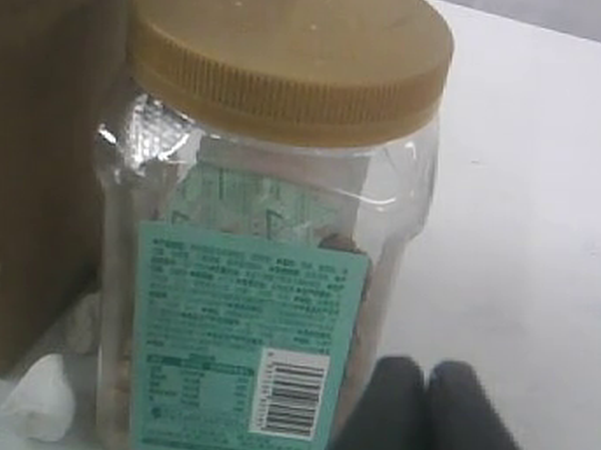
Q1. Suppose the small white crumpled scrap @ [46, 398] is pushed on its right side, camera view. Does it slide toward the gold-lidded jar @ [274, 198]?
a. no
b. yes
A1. a

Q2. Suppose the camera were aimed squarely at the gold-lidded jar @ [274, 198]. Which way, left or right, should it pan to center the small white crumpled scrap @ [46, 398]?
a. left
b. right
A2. a

